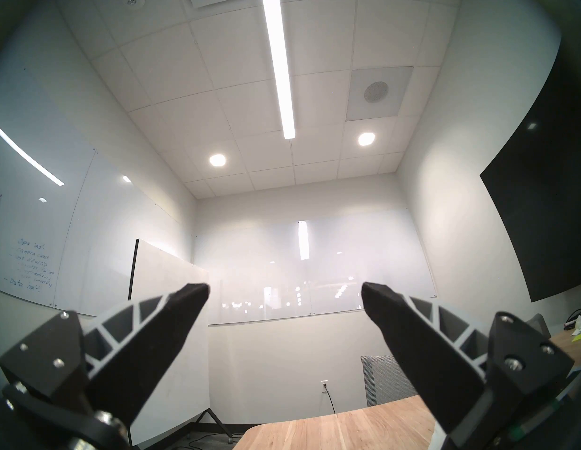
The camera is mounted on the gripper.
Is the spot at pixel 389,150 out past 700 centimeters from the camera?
no
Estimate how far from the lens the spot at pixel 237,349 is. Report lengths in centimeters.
It's about 254.3 centimeters away.
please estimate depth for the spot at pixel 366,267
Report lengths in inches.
The depth is 110.4 inches.
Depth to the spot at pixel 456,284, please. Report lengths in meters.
I'd estimate 2.163 meters.
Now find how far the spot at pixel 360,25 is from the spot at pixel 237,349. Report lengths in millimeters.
Roughly 3363 millimeters in a straight line.
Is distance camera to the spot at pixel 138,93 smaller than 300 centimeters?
yes
